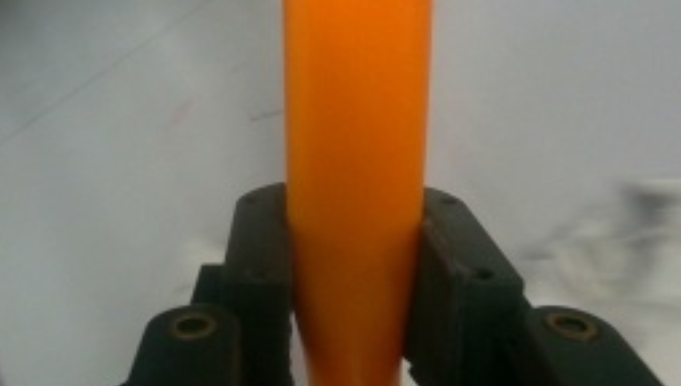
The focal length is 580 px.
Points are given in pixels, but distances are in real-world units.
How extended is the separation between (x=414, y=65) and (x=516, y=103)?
139mm

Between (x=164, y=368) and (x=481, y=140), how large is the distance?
169 millimetres

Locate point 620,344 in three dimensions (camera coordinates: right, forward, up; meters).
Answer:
(0.033, 0.071, -0.018)

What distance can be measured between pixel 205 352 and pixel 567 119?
17.6 cm

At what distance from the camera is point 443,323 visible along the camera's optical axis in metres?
0.080

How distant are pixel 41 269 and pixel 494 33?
0.663ft

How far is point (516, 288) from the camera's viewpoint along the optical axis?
7.7 centimetres

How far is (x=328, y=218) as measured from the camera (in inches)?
3.47

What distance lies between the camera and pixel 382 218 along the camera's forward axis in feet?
0.290

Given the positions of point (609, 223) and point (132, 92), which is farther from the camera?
point (132, 92)

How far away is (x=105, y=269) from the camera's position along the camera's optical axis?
0.225m

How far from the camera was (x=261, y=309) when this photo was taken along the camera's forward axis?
0.076 meters

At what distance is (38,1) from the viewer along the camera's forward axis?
265 millimetres

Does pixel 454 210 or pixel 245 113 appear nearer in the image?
pixel 454 210

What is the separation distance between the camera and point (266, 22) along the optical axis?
24.2 centimetres

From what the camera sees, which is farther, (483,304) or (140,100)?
(140,100)

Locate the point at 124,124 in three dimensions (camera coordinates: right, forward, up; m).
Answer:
(-0.092, 0.242, 0.029)

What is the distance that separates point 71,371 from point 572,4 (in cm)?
23.3

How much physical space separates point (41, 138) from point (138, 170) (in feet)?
0.171

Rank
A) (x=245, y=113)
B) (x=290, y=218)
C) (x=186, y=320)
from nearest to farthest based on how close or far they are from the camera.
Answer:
(x=186, y=320) → (x=290, y=218) → (x=245, y=113)

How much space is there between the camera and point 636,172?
198mm

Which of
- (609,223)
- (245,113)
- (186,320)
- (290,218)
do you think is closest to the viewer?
(186,320)

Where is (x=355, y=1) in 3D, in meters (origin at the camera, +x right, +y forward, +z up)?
(0.002, 0.081, 0.026)
